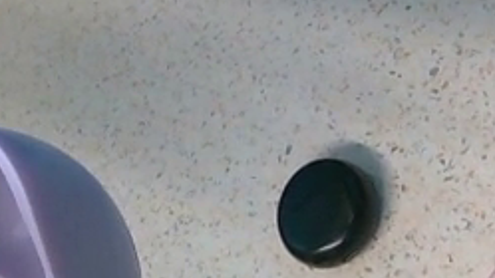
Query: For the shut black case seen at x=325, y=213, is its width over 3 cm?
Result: yep
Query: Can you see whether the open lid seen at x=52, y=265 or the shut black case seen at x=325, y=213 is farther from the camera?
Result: The shut black case lies farther out.
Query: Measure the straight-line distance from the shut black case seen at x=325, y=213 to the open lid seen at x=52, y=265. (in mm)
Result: roughly 261 mm
